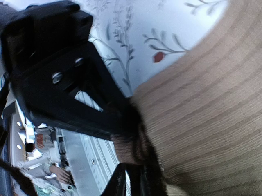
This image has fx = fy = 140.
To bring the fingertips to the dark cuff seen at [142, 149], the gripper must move 0.2 inches right, 0.7 inches up and 0.1 inches forward.
